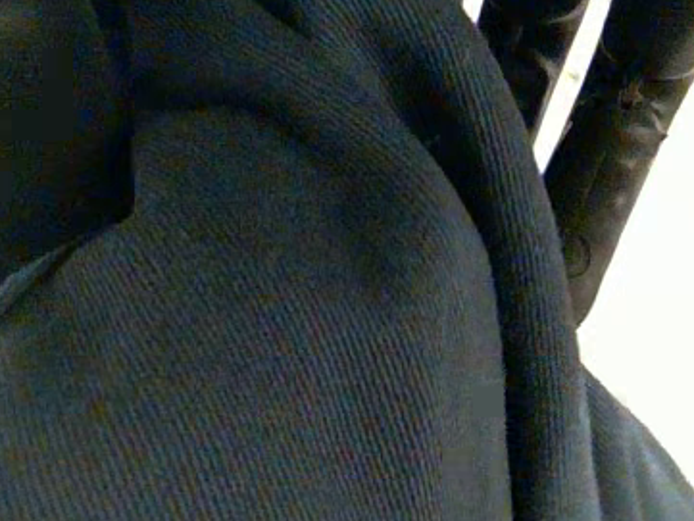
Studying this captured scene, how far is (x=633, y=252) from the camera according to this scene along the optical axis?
18.44 inches

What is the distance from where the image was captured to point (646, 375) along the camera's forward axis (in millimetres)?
460

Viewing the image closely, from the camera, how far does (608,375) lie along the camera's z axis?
0.466 metres

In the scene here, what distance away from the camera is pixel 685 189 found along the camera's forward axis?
462 millimetres

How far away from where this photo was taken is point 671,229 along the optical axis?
46.3cm

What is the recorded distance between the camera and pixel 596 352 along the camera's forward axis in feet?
1.538

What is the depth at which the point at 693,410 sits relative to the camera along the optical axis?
452 mm
